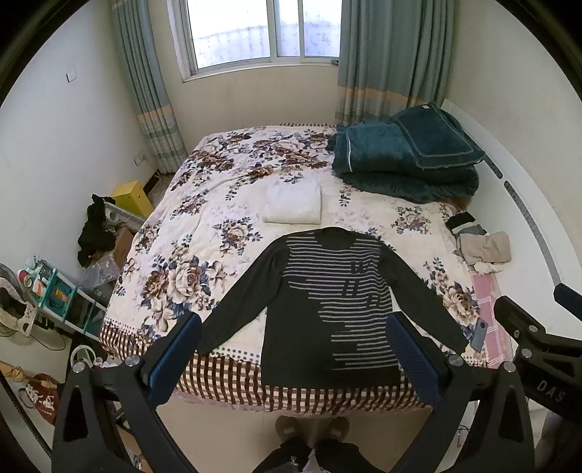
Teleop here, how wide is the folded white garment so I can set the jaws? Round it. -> About 25 cm
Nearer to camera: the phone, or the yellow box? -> The phone
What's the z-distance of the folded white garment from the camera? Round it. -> About 99 cm
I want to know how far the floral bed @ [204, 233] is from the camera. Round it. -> About 96 cm
